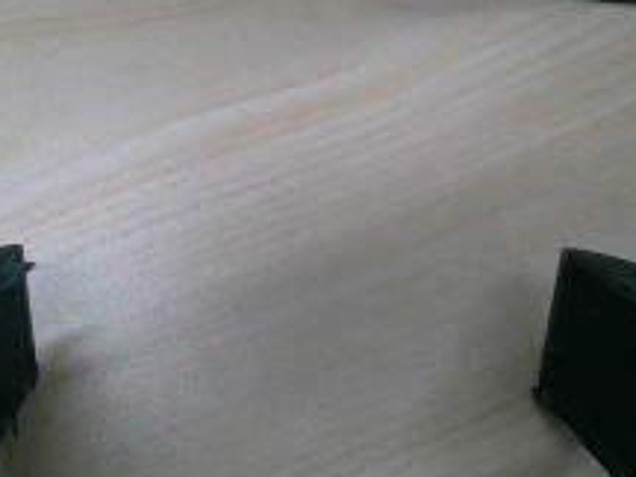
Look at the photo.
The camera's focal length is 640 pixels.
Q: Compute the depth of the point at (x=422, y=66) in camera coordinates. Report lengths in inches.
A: Close to 5.9 in.
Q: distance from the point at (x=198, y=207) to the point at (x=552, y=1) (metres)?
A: Best guess: 0.102 m.
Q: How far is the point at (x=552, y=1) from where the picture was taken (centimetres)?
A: I'd estimate 16.4 cm.
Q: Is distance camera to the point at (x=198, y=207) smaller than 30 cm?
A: yes
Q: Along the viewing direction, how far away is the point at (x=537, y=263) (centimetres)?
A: Estimated at 12.9 cm.
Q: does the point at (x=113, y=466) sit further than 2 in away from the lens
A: yes
